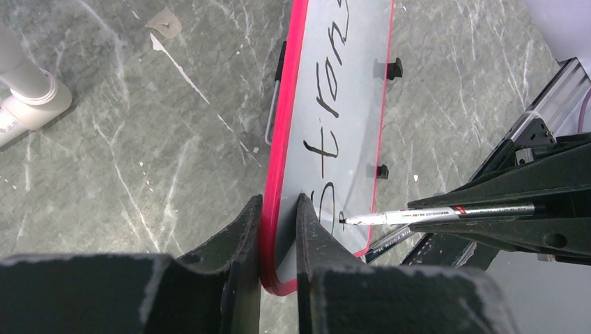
**please estimate depth for point (270, 183)
(Unit: mm) Roughly is fine. Reply in plain English.**
Point (270, 183) has a depth from the camera of 119 mm.

**Which sits further from the lens, point (274, 317) or point (264, 272)? Reply in plain English.**
Between point (264, 272) and point (274, 317), the more distant from the lens is point (274, 317).

**please estimate depth for point (118, 145)
(Unit: mm) Roughly is fine. Reply in plain English.**
The distance between the camera and point (118, 145) comes out to 316 mm.

**distance from camera to point (256, 163) (mm)? Roughly is fine. Reply in plain English.**
Point (256, 163) sits 367 mm from the camera.

**In terms of distance from the camera, by what margin does point (535, 128) exceed point (231, 85) (mm)? Roughly is fine. Reply in plain English.**
Subtracting the depth of point (231, 85) from that of point (535, 128) gives 174 mm.

**Point (256, 163) and point (535, 128): distance (mm)? Roughly is fine. Reply in plain English.**
A straight line from point (256, 163) to point (535, 128) would be 515 mm long.

**I'd like to know the distance between point (118, 145) and point (270, 183). (Unit: mm) Roughly is fine. Reply in plain English.**
The estimated distance from point (270, 183) to point (118, 145) is 266 mm.

